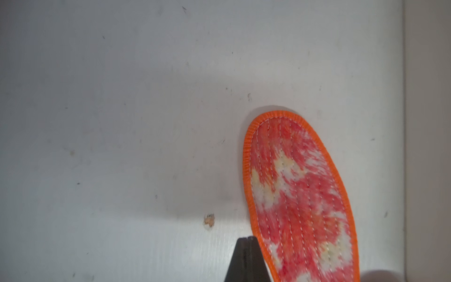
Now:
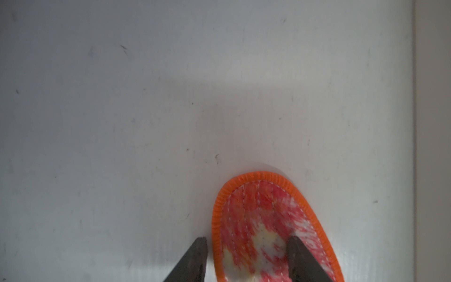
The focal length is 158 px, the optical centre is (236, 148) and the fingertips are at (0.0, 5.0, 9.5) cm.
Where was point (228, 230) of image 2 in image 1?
[256, 154]
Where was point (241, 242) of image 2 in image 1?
[265, 164]
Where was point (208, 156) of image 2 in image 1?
[242, 94]
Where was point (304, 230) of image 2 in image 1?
[316, 159]
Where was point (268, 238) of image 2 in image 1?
[287, 164]
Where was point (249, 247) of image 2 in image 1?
[272, 170]
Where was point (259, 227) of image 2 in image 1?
[279, 153]
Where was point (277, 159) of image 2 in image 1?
[295, 100]
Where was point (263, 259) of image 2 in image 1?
[282, 181]
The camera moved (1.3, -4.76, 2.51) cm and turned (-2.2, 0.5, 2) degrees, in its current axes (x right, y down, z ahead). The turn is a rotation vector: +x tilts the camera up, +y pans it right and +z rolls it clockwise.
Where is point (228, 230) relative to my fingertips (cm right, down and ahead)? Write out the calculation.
In image 1: (256, 154)
Lens distortion: small
Corrected for the turn = (256, 154) rotated by (2.2, -0.5, -2) degrees = (255, 147)
Disparity in y = 147 - 230 = -83 px
Pixels from centre = 147 - 148 = -1 px
Depth = (focal length · move down - pixels from centre · move ahead) / disparity = (158 · (-4.76) - (-1) · 2.51) / (-83) = (-752.08 - (-2.51)) / (-83) = -749.57 / (-83) = 9.0 cm
Right of the camera ≈ -0.4 cm
Down from the camera ≈ 4.4 cm
From the fingertips = (right, down, depth) - fingertips = (-0.4, 4.4, 9.0) - (0.0, 5.0, 9.5) = (-0.4, -0.6, -0.5) cm
Between the fingers? yes
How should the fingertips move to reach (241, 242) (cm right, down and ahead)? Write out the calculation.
In image 1: (265, 164)
Lens distortion: small
Corrected for the turn = (265, 164) rotated by (2.2, -0.5, -2) degrees = (264, 157)
Disparity in y = 157 - 242 = -85 px
Pixels from centre = 157 - 148 = 9 px
Depth = (focal length · move down - pixels from centre · move ahead) / disparity = (158 · (-4.76) - 9 · 2.51) / (-85) = (-752.08 - 22.59) / (-85) = -774.67 / (-85) = 9.1 cm
Right of the camera ≈ 0.3 cm
Down from the camera ≈ 5.1 cm
From the fingertips = (right, down, depth) - fingertips = (0.3, 5.1, 9.1) - (0.0, 5.0, 9.5) = (0.3, 0.1, -0.4) cm
Between the fingers? yes
